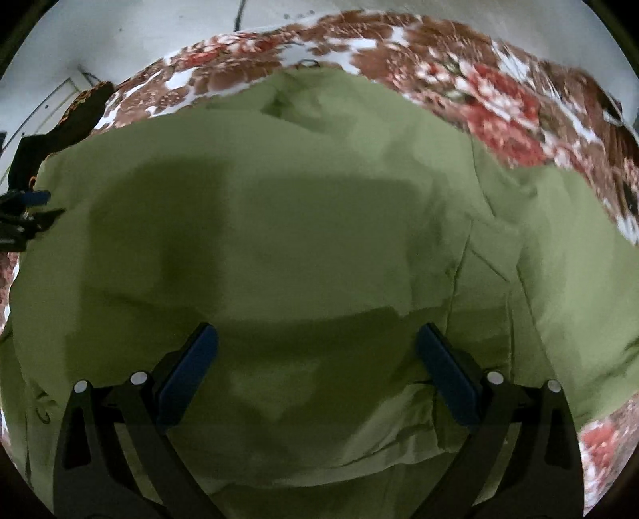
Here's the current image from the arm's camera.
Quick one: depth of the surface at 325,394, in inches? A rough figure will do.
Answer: It's roughly 4 in from the lens.
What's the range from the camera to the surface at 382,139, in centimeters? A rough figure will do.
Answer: The camera is 17 cm from the surface at 382,139.
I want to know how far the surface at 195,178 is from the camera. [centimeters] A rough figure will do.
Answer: Its depth is about 12 cm.
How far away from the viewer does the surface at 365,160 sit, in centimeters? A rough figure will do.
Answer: The depth is 16 cm.
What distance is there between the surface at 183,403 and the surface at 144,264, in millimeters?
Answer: About 81 mm apart.
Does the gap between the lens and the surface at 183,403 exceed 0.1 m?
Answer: Nope.
